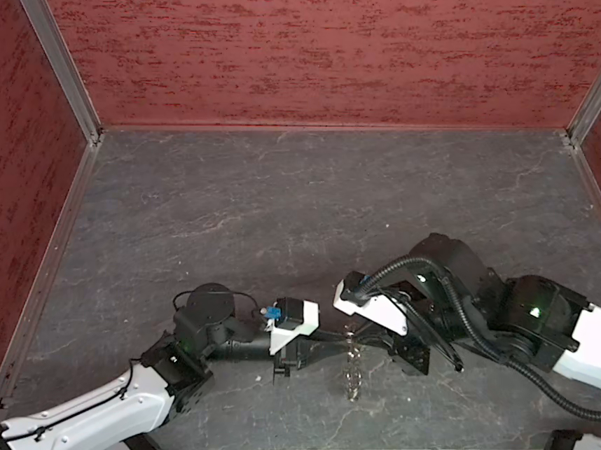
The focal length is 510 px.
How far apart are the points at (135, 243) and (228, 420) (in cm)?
40.1
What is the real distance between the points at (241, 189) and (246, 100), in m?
0.224
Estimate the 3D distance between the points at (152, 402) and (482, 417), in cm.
54.0
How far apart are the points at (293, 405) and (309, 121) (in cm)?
67.3
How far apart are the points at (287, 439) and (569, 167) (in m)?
0.868
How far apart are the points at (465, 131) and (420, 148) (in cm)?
13.3
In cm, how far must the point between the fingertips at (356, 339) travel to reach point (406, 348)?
10.5
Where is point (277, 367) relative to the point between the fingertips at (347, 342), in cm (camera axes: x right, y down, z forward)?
-9.1, 1.3, -5.6
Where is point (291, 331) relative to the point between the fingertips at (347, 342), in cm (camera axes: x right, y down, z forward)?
-7.2, -4.0, -8.1
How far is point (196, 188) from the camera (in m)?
1.125
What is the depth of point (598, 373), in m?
0.479
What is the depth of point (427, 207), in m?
1.103
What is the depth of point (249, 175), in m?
1.153
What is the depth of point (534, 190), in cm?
113.6
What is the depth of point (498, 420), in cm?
82.1
